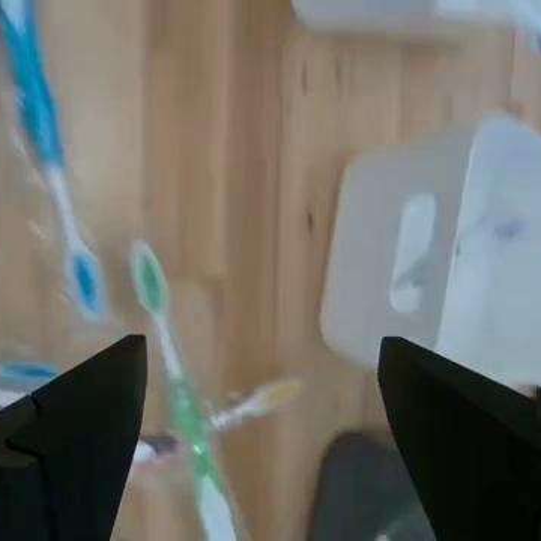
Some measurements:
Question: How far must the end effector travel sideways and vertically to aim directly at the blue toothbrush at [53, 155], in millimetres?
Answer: 75 left; 32 up

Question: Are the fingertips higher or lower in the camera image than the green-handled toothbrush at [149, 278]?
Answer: lower

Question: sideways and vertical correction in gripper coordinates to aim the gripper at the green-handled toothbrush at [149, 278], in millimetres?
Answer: 42 left; 25 down

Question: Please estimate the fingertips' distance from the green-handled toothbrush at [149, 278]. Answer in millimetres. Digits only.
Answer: 123

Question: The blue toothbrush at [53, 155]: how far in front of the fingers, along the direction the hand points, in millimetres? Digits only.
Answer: 100

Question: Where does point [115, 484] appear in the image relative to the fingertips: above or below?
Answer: below

